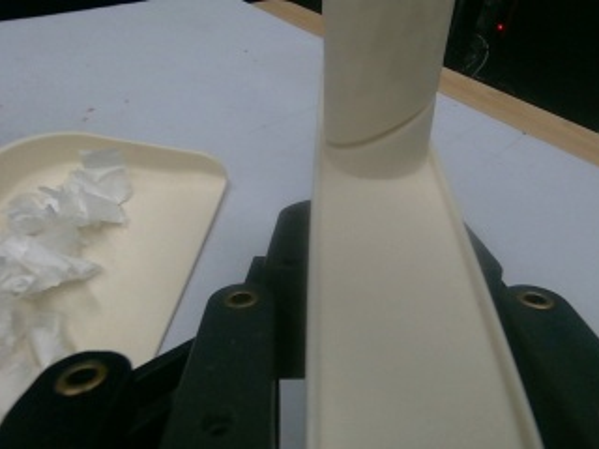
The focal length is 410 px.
Operator: What's the range from the camera to point 304,362 (millimeters)? Answer in a sentence.
Robot: From where the picture was taken, point 304,362 is about 74 millimetres away.
Operator: Depth reading at point 122,167 (millimeters)? Answer in a sentence.
Robot: Relative to the camera, point 122,167 sits at a depth of 230 millimetres.
Operator: Camera distance of point 571,30 (millimeters)? Answer in a sentence.
Robot: Looking through the camera, point 571,30 is about 1320 millimetres away.
Operator: Is point 204,77 nearer the camera than point 390,337, or is it the reverse? Answer in a sentence.
Robot: The nearer to the camera, of point 204,77 and point 390,337, is point 390,337.
Operator: What's the depth of point 270,339 in this frame (millimeters)? Answer in a sentence.
Robot: Seen from the camera, point 270,339 lies at a depth of 65 millimetres.
Operator: need distance point 390,337 to point 122,167
Give it in millimeters. Tell me briefly.
Robot: Straight-line distance, point 390,337 to point 122,167: 203 millimetres.
Operator: Are the camera and point 313,115 less than 200 millimetres apart?
Robot: nope
